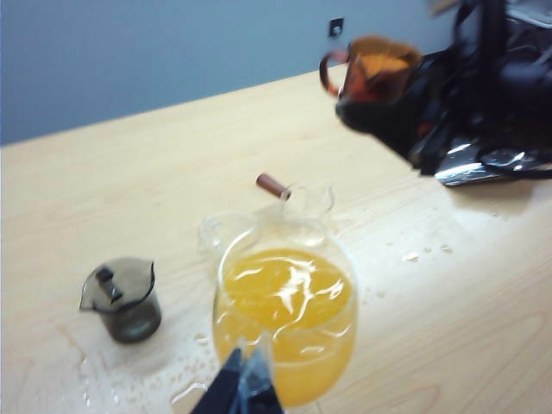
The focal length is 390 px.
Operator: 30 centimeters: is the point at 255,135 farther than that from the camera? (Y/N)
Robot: Y
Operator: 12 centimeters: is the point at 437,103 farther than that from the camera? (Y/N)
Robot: Y
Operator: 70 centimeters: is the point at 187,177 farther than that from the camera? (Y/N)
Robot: N
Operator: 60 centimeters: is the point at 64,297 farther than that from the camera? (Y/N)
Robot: N
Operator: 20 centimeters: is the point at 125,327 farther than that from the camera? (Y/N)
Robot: Y
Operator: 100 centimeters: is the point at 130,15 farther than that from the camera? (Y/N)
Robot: Y
